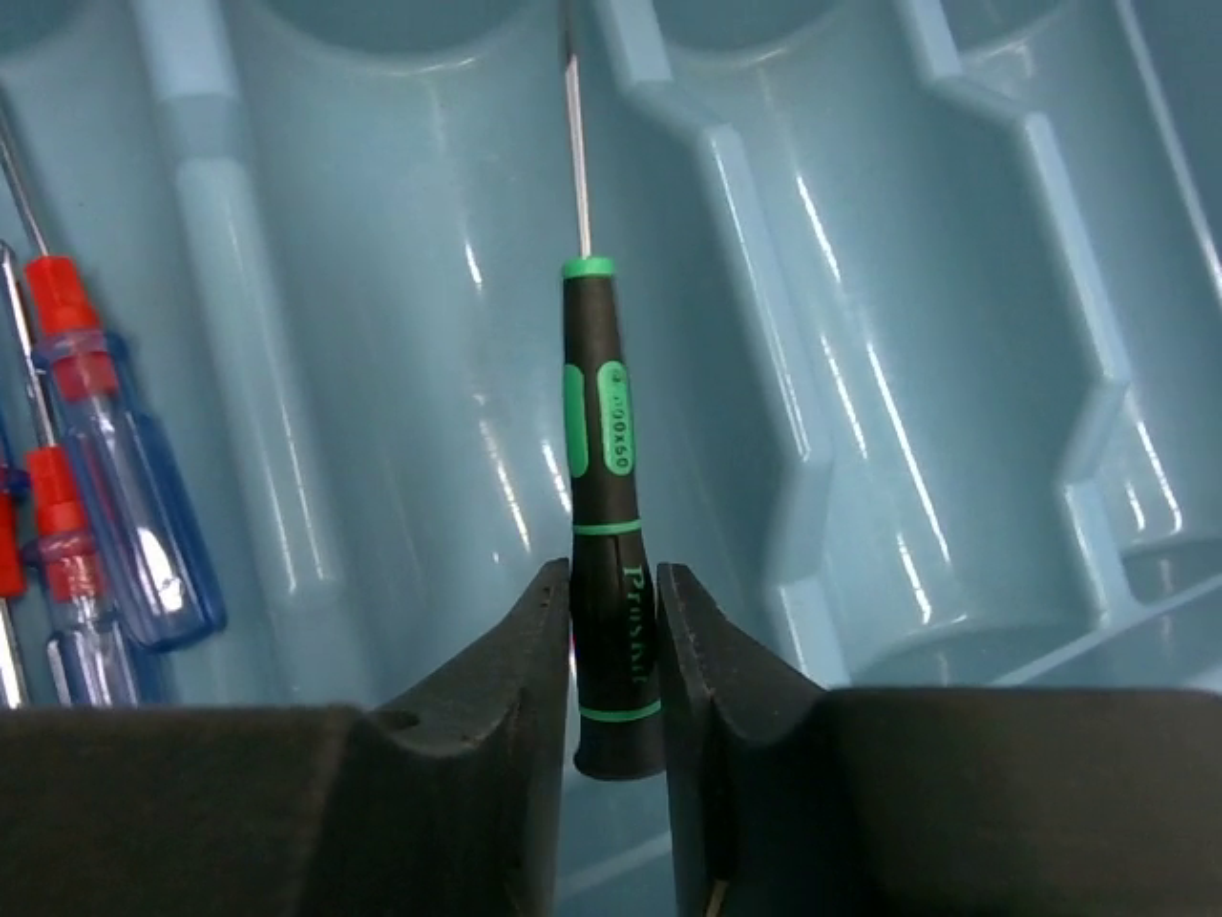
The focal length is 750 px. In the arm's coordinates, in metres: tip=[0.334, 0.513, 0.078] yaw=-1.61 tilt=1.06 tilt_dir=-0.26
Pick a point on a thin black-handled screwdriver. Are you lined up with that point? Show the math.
Thin black-handled screwdriver: pixel (606, 480)
Spot straight below the gripper: (610, 581)
Gap right in the image ≈ -0.008 m
Gap up in the image ≈ 0.018 m
Image right, in the arm's axes = (cos(yaw), sin(yaw)) = (cos(-1.61), sin(-1.61)) = (-0.039, -0.999)
Image up, in the arm's axes = (-sin(yaw), cos(yaw)) = (0.999, -0.039)
Move = gap right × image right + gap up × image up = -0.008 × (-0.039, -0.999) + 0.018 × (0.999, -0.039) = (0.018, 0.007) m
Goal = tip + move = (0.334, 0.513) + (0.018, 0.007) = (0.352, 0.520) m
Distance to move = √(0.018² + 0.007²) = 0.019 m
Lined up (within 0.02 m)? 0.019 < 0.02, so yes
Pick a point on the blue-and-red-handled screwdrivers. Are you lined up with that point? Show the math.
Blue-and-red-handled screwdrivers: pixel (105, 480)
Spot straight below the gripper: (610, 581)
Gap right in the image ≈ -0.103 m
Gap up in the image ≈ 0.025 m
Image right, in the arm's axes = (cos(yaw), sin(yaw)) = (cos(-1.61), sin(-1.61)) = (-0.039, -0.999)
Image up, in the arm's axes = (-sin(yaw), cos(yaw)) = (0.999, -0.039)
Move = gap right × image right + gap up × image up = -0.103 × (-0.039, -0.999) + 0.025 × (0.999, -0.039) = (0.029, 0.102) m
Goal = tip + move = (0.334, 0.513) + (0.029, 0.102) = (0.363, 0.615) m
Distance to move = √(0.029² + 0.102²) = 0.106 m
Lined up (within 0.02 m)? 0.106 ≥ 0.02, so no
